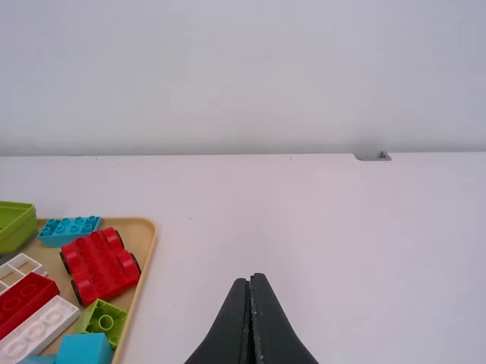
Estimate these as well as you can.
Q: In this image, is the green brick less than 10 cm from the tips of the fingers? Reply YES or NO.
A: NO.
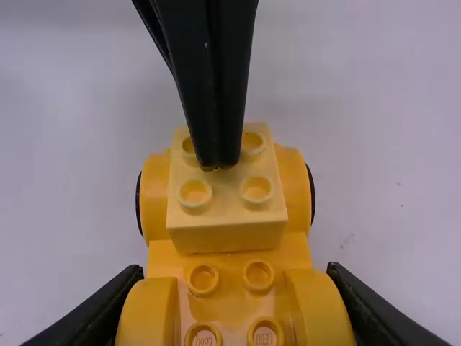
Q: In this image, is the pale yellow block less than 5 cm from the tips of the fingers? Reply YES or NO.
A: YES.
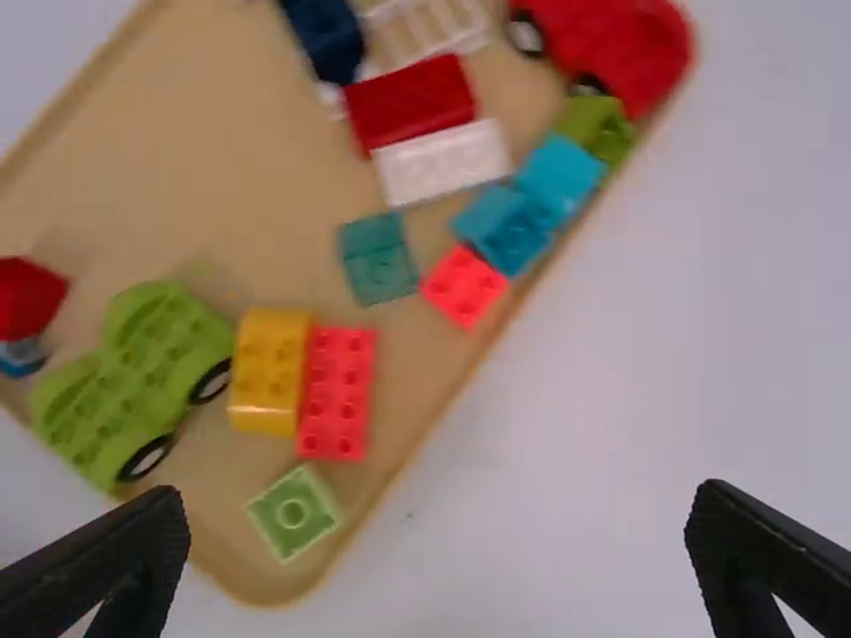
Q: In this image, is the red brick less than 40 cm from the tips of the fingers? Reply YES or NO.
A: YES.
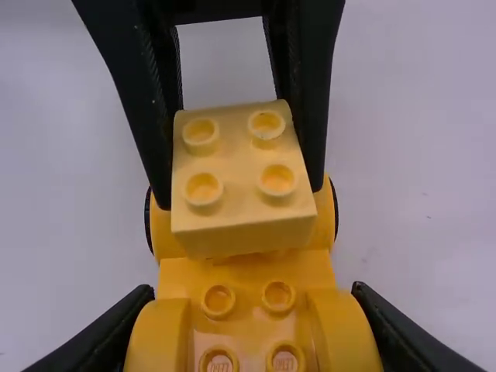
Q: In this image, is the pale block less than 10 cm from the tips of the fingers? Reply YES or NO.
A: YES.
